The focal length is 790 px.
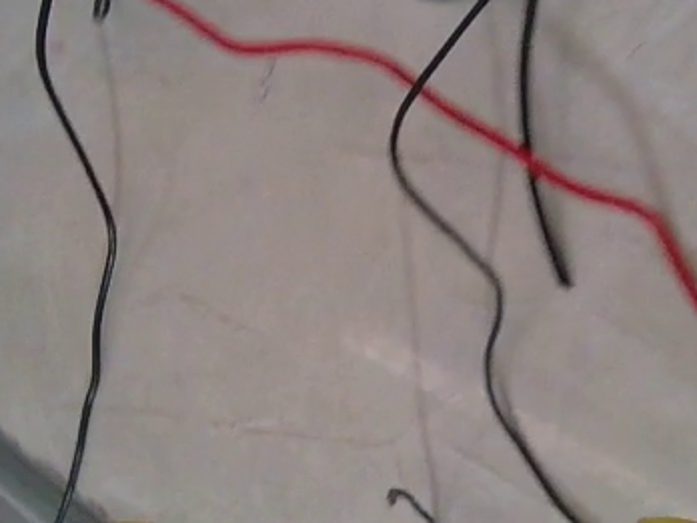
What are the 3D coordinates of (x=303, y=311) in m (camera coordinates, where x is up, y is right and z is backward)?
(-0.014, -0.013, -0.223)

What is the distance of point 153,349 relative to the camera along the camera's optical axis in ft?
0.850

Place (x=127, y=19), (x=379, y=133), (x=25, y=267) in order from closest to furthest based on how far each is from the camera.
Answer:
(x=379, y=133) < (x=127, y=19) < (x=25, y=267)

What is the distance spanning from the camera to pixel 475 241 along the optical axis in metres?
0.192

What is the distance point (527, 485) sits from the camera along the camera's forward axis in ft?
0.626

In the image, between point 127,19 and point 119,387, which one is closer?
point 127,19

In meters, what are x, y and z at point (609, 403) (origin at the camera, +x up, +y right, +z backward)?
(-0.033, 0.060, -0.178)

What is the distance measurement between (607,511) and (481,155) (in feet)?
0.292

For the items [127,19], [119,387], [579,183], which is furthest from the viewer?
[119,387]

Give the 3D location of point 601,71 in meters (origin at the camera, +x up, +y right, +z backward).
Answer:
(0.042, 0.056, -0.171)

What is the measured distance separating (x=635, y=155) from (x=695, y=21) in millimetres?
30

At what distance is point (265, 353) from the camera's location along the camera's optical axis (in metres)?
0.233

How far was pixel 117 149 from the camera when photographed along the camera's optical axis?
25.8 centimetres

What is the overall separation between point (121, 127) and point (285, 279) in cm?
7.9

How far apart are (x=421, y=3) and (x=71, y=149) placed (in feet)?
0.454

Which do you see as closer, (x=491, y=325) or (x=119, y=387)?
(x=491, y=325)

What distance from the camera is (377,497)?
0.216 metres

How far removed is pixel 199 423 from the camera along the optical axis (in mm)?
251

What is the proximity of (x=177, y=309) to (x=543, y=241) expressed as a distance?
0.123 m

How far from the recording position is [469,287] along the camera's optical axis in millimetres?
194

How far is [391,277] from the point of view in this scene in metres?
0.206

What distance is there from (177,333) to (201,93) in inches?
2.97

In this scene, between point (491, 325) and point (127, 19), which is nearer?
point (491, 325)
